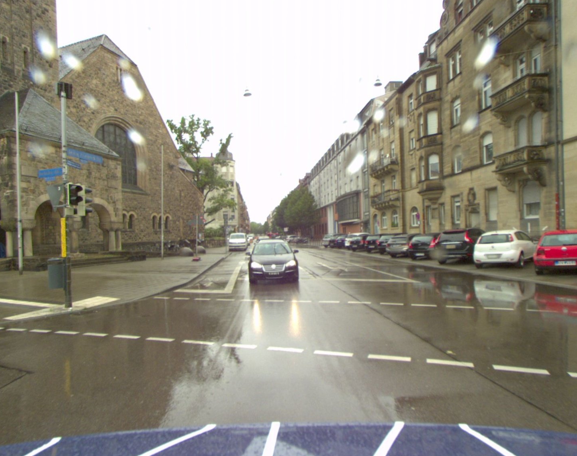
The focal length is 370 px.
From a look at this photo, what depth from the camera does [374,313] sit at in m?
7.72

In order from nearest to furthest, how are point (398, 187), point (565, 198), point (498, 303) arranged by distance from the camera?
point (498, 303) → point (565, 198) → point (398, 187)

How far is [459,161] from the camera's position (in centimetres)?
2833

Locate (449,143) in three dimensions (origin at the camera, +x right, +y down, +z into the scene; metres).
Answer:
(12.35, -6.47, 28.93)

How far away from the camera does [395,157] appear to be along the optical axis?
38085 millimetres

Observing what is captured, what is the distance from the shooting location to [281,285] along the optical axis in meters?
12.7

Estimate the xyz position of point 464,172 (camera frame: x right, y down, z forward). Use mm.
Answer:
(12544, -3929, 26793)

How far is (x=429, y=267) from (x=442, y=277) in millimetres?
954

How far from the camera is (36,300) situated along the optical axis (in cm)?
1070

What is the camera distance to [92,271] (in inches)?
685

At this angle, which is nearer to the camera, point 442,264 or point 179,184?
point 442,264

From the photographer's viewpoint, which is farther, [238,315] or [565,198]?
[565,198]

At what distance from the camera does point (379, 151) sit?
143 ft

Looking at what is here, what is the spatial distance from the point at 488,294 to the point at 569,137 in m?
9.63

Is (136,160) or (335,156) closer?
(136,160)

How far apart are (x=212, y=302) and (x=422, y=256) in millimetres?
14186

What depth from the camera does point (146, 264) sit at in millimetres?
20859

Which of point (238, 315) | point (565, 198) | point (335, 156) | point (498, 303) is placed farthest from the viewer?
point (335, 156)

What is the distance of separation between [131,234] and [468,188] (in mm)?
28594

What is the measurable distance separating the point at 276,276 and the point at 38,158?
48.1 ft

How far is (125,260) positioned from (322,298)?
1620cm

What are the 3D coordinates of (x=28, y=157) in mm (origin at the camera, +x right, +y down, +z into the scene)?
(-12983, -3500, 17932)

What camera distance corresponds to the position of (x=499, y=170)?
2146 cm
